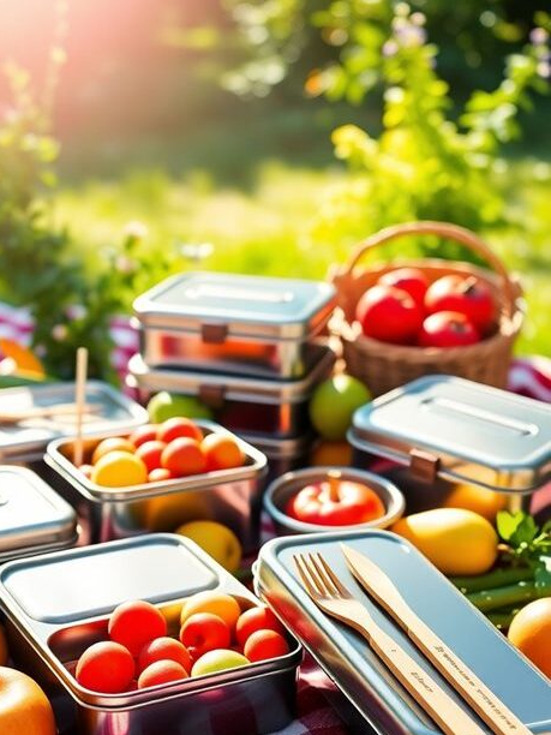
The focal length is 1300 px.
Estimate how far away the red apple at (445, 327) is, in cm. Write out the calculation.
Edge pixels: (419, 336), (480, 336)
Physical size ≈ 12.2 cm
Apparent size = 480 - 419 = 61 px
Distance = focal length · physical size / apparent size = 1300 · 12.2 / 61 = 260.0 cm
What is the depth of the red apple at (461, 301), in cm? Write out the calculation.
Edge pixels: (428, 288), (497, 317)
Physical size ≈ 15.7 cm
Apparent size = √((497 - 428)² + (317 - 288)²) = 75 px
Distance = focal length · physical size / apparent size = 1300 · 15.7 / 75 = 272.1 cm
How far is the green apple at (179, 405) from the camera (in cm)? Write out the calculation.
Edge pixels: (147, 412), (207, 407)
Physical size ≈ 10.8 cm
Apparent size = √((207 - 147)² + (412 - 407)²) = 60 px
Distance = focal length · physical size / apparent size = 1300 · 10.8 / 60 = 234.0 cm
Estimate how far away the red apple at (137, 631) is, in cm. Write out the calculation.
Edge pixels: (112, 640), (157, 608)
Physical size ≈ 7.0 cm
Apparent size = √((157 - 112)² + (640 - 608)²) = 55 px
Distance = focal length · physical size / apparent size = 1300 · 7.0 / 55 = 165.5 cm
